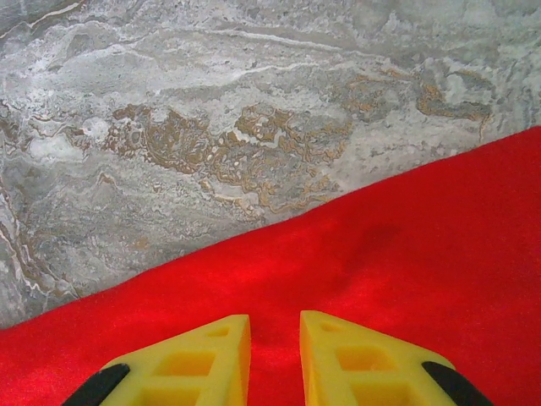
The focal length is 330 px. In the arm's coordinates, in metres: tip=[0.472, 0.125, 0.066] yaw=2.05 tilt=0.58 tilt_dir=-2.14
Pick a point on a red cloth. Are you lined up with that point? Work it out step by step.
Red cloth: pixel (425, 257)
Going straight down, the gripper lands at: (304, 299)
Error right in the picture ≈ 0.043 m
Error up in the picture ≈ 0.017 m
Picture right, in the arm's axes = (cos(yaw), sin(yaw)) = (cos(2.05), sin(2.05)) = (-0.461, 0.887)
Picture up, in the arm's axes = (-sin(yaw), cos(yaw)) = (-0.887, -0.461)
Move = error right · picture right + error up · picture up = 0.043 · (-0.461, 0.887) + 0.017 · (-0.887, -0.461) = (-0.035, 0.030) m
New position = tip + move = (0.472, 0.125) + (-0.035, 0.030) = (0.437, 0.155) m
Distance to move = √((-0.035)² + 0.030²) = 0.046 m
Lined up (within 0.02 m)? 0.046 ≥ 0.02, so no
